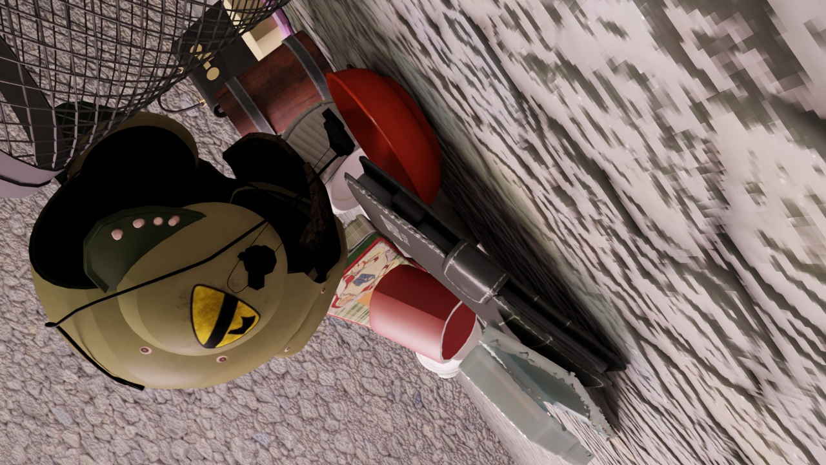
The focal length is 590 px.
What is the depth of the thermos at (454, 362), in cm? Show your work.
Edges: (419, 362), (481, 327)
Actual size across the line of sight ≈ 10.7 cm
Size in pixels = √((481 − 419)² + (362 − 327)²) = 71 px
Distance = focal length × actual size / size in pixels = 590 × 10.7 / 71 = 88.9 cm
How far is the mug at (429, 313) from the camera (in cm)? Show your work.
Edges: (374, 288), (471, 335)
Actual size across the line of sight ≈ 12.5 cm
Size in pixels = √((471 − 374)² + (335 − 288)²) = 108 px
Distance = focal length × actual size / size in pixels = 590 × 12.5 / 108 = 68.3 cm
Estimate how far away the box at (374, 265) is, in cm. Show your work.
Edges: (390, 242), (327, 314)
Actual size across the line of sight ≈ 11.6 cm
Size in pixels = √((390 − 327)² + (314 − 242)²) = 96 px
Distance = focal length × actual size / size in pixels = 590 × 11.6 / 96 = 71.3 cm
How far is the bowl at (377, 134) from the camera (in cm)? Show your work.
Edges: (347, 68), (432, 203)
Actual size across the line of sight ≈ 11.6 cm
Size in pixels = √((432 − 347)² + (203 − 68)²) = 160 px
Distance = focal length × actual size / size in pixels = 590 × 11.6 / 160 = 42.8 cm
